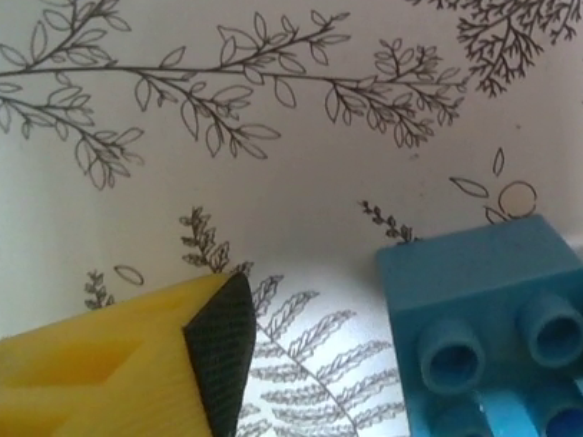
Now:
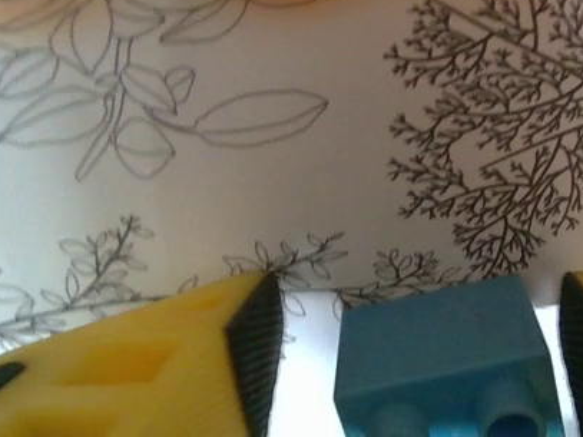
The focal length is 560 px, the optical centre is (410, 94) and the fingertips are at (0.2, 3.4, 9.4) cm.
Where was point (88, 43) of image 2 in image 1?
out of view
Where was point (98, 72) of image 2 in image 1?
out of view
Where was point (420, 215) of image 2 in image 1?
[428, 3]
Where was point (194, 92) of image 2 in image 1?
out of view
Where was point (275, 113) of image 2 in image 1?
out of view
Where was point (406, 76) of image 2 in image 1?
out of view
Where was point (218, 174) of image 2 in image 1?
out of view
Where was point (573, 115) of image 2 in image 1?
out of view
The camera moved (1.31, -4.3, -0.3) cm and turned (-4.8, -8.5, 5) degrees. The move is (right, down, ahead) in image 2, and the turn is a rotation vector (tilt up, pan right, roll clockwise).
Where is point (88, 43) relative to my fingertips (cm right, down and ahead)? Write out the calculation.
In image 1: out of view, so can't triangulate
Depth ~ 8.1 cm
Right of the camera = (x - centre x) * depth / focal length = (88 - 410) * 8.1 / 560 = -4.7 cm
Down from the camera = (y - centre y) * depth / focal length = (43 - 94) * 8.1 / 560 = -0.7 cm
From the fingertips = (right, down, depth) - fingertips = (-4.7, -0.7, 8.1) - (0.2, 3.4, 9.4) = (-4.9, -4.1, -1.3) cm
Between the fingers? no
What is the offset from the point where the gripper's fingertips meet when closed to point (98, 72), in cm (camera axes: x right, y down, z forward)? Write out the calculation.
In image 1: out of view, so can't triangulate
Depth ~ 8.2 cm
Right of the camera = (x - centre x) * depth / focal length = (98 - 410) * 8.2 / 560 = -4.6 cm
Down from the camera = (y - centre y) * depth / focal length = (72 - 94) * 8.2 / 560 = -0.3 cm
From the fingertips = (right, down, depth) - fingertips = (-4.6, -0.3, 8.2) - (0.2, 3.4, 9.4) = (-4.8, -3.7, -1.2) cm
Between the fingers? no
